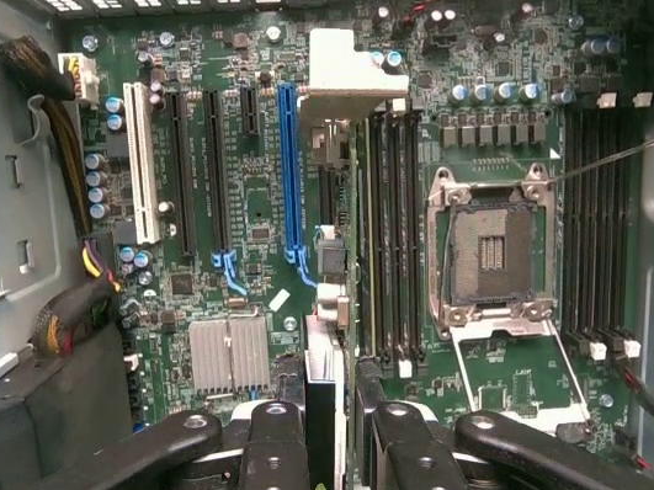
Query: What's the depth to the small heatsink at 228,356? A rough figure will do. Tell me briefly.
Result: 282 millimetres from the camera.
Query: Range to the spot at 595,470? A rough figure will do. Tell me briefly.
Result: Roughly 89 millimetres from the viewpoint.
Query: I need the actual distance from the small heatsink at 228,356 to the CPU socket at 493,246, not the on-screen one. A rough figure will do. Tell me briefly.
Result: It's about 169 millimetres.
